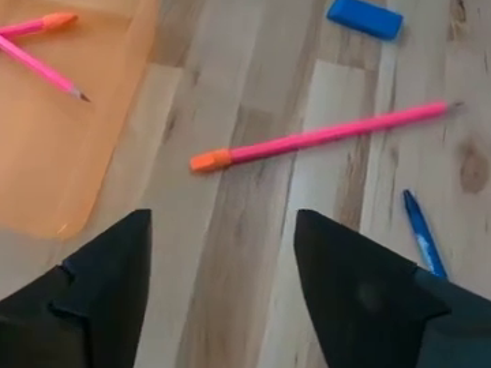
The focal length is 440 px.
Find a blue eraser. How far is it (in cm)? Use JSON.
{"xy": [366, 17], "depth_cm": 30.9}
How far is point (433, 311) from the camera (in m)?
0.06
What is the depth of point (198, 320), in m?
0.24
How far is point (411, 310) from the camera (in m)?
0.06
